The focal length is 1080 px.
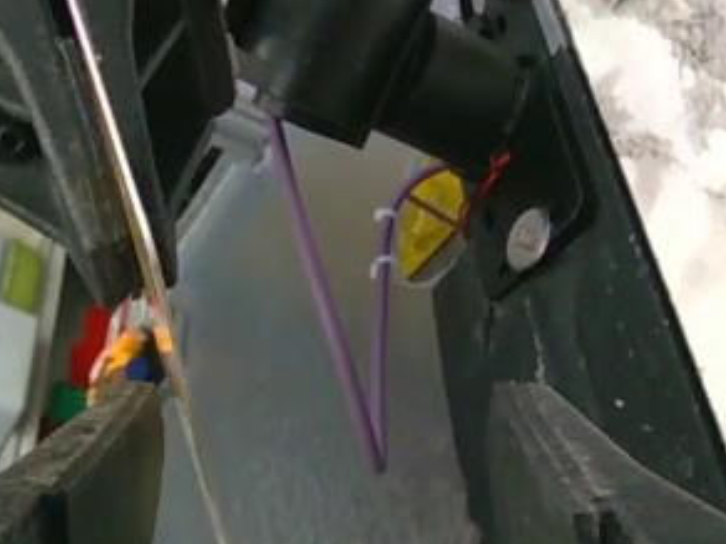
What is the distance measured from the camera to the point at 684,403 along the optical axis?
36.7cm

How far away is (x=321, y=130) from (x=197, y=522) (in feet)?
1.178

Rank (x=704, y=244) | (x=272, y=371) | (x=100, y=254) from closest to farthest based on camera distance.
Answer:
1. (x=100, y=254)
2. (x=704, y=244)
3. (x=272, y=371)

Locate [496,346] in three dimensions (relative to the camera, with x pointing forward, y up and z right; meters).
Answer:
(0.474, -0.033, 0.059)

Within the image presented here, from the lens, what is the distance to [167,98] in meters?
0.233

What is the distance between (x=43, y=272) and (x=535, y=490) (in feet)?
8.463

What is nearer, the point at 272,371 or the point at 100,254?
the point at 100,254

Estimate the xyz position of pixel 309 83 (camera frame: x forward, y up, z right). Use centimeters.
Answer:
(45.0, 7.9, -2.2)

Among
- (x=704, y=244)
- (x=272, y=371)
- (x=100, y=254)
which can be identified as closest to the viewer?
(x=100, y=254)

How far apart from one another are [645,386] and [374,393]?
0.658ft

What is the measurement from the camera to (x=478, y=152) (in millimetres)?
512

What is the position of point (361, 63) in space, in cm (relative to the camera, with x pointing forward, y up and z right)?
(45.5, 8.8, 0.0)

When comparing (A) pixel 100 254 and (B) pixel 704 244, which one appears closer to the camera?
(A) pixel 100 254

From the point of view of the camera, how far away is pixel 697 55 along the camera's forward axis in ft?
1.383

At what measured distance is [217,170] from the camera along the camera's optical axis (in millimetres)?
926

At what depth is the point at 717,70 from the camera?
40.8cm

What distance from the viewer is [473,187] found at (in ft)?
1.741

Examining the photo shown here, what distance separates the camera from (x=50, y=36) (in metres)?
0.178

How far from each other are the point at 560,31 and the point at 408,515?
240 mm

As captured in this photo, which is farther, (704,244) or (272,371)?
(272,371)

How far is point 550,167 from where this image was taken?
0.475 m

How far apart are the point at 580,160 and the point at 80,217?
0.327 meters

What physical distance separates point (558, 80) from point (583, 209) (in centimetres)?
8.2
